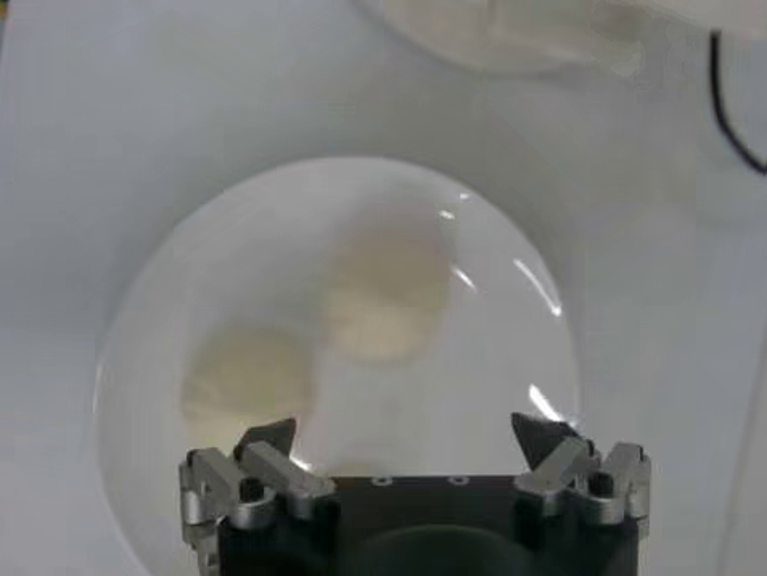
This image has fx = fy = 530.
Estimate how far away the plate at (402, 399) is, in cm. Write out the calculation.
Real span ~ 30.2 cm
Edges: (95, 432), (543, 265)
Span in pixels = sqrt((543 - 95)**2 + (432 - 265)**2) = 478 px
Distance from the camera = focal length * real span / span in pixels = 530 * 30.2 / 478 = 33.5 cm
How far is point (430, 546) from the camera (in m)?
0.132
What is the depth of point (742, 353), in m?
0.455
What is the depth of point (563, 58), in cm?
38.5
